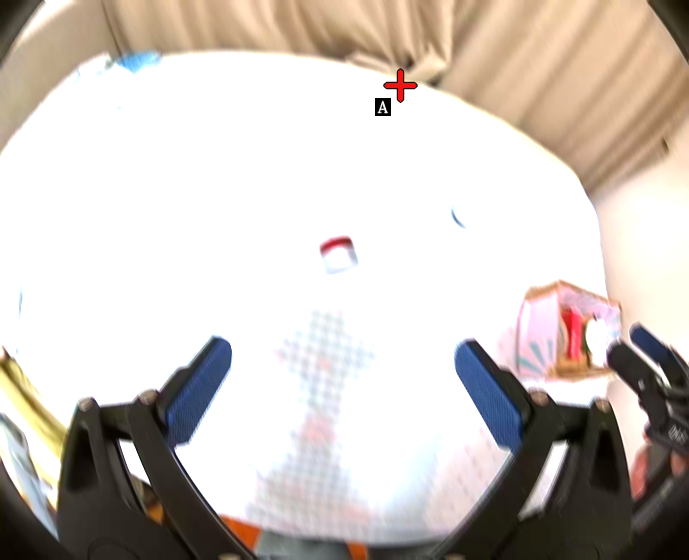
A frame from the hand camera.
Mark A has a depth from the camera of 59.5 cm.
